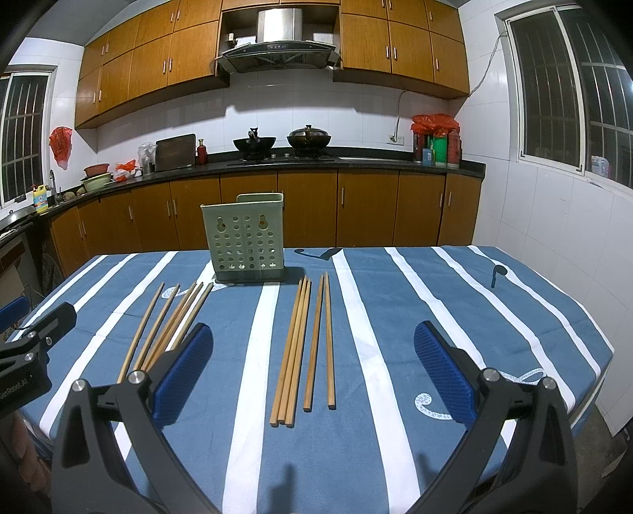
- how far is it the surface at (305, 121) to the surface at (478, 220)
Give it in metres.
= 1.7
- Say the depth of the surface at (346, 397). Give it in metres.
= 0.2
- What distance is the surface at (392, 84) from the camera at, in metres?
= 1.6
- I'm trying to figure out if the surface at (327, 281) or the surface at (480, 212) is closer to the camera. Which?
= surface at (327, 281)
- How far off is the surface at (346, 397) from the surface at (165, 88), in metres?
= 2.2
